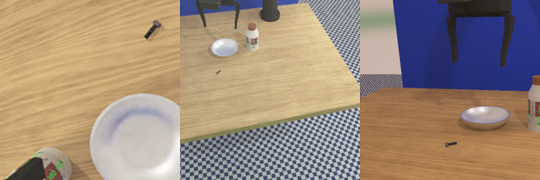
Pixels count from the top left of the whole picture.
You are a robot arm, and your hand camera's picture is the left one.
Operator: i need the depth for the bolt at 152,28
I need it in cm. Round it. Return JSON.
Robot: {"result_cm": 22}
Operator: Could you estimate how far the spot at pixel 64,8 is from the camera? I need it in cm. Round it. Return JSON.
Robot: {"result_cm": 25}
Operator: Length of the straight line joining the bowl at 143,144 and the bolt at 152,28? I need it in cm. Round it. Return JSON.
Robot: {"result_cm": 11}
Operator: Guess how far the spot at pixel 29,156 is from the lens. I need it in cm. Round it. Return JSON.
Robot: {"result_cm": 27}
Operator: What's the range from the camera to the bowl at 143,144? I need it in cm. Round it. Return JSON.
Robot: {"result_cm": 24}
